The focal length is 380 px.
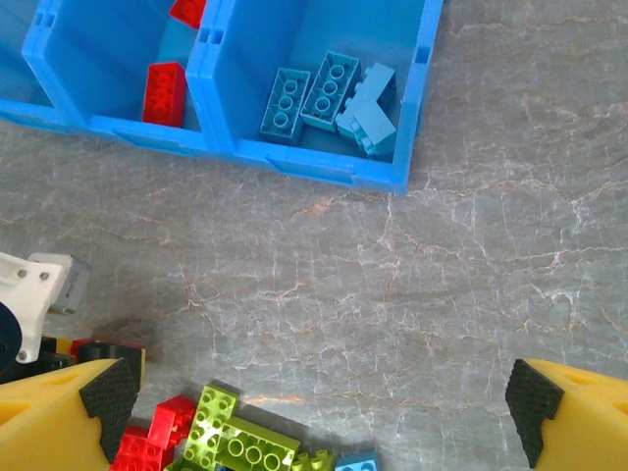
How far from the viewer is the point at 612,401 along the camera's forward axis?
69 mm

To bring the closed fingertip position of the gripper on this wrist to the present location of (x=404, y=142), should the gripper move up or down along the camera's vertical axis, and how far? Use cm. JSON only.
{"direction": "up", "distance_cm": 9.4}

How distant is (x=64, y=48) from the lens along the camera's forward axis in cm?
31.5

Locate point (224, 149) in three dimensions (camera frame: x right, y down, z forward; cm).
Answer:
(-7.6, -6.7, 31.2)

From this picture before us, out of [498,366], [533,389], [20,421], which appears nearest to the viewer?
[20,421]

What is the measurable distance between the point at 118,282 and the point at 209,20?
260mm

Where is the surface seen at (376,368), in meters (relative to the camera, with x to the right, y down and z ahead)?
(0.048, 0.112, 0.315)

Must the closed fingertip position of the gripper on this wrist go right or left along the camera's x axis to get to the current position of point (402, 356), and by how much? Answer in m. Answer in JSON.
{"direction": "right", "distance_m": 0.069}

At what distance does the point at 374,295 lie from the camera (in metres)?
0.325

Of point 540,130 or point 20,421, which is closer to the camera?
point 20,421

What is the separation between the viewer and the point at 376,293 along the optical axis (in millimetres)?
325

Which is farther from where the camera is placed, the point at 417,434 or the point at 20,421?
the point at 417,434

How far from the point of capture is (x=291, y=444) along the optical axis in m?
0.305

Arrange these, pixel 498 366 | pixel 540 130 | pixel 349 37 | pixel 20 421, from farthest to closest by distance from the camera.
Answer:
pixel 349 37, pixel 540 130, pixel 498 366, pixel 20 421

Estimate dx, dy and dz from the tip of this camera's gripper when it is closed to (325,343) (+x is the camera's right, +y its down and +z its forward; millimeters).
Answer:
(6, 60, 234)

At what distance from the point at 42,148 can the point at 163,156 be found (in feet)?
0.518

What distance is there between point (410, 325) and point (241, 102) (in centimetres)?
22.7

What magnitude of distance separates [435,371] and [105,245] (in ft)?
1.108

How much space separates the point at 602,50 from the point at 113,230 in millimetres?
479

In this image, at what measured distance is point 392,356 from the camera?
1.031 ft

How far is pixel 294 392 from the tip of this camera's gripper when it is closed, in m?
0.255

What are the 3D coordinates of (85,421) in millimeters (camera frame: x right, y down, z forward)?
(-46, 38, 76)

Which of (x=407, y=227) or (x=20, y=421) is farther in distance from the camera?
(x=407, y=227)

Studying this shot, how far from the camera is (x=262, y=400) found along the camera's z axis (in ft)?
1.086

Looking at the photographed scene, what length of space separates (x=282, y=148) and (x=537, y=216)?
8.37 inches

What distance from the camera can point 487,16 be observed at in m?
0.345

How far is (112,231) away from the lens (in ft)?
1.287
